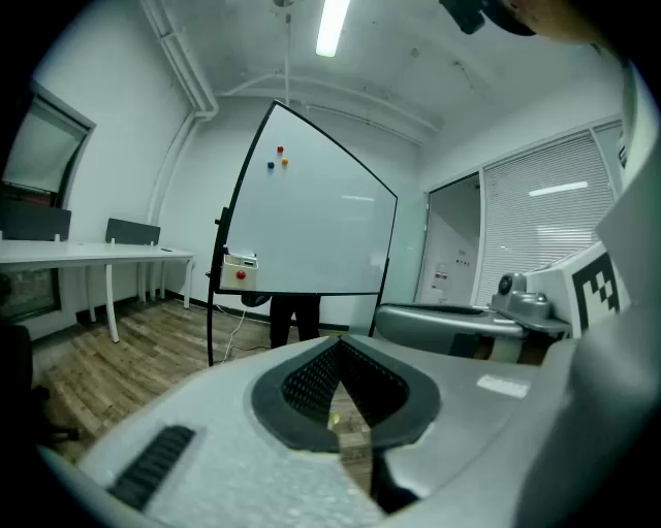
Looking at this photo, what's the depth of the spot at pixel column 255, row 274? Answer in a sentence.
In this image, the depth of the spot at pixel column 255, row 274 is roughly 52.6 cm.
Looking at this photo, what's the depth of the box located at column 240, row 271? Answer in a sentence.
In this image, the depth of the box located at column 240, row 271 is roughly 47.7 cm.
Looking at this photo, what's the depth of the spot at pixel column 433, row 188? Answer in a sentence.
In this image, the depth of the spot at pixel column 433, row 188 is roughly 195.6 cm.
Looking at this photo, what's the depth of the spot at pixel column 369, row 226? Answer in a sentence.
In this image, the depth of the spot at pixel column 369, row 226 is roughly 108.4 cm.
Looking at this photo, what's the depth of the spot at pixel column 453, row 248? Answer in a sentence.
In this image, the depth of the spot at pixel column 453, row 248 is roughly 183.9 cm.
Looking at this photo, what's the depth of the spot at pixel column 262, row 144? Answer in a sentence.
In this image, the depth of the spot at pixel column 262, row 144 is roughly 53.5 cm.
